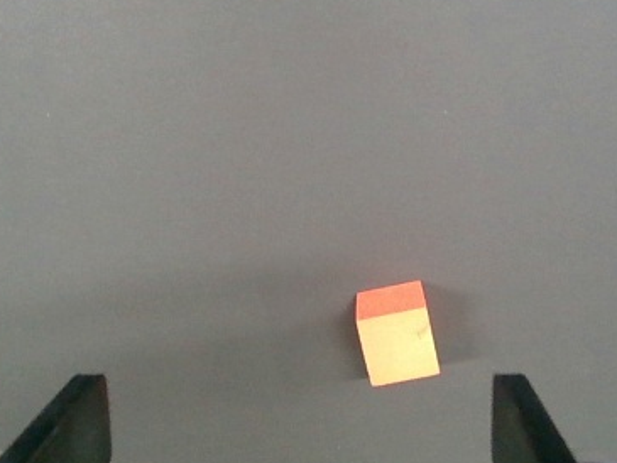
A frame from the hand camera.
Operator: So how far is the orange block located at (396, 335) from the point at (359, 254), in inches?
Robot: 3.3 in
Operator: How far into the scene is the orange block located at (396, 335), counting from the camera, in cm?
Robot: 56.6 cm
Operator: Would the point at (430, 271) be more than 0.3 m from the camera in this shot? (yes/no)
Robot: yes
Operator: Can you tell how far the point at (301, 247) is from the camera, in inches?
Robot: 24.0 in
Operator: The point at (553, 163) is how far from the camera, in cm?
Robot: 56.8 cm
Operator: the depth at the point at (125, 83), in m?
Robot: 0.575 m
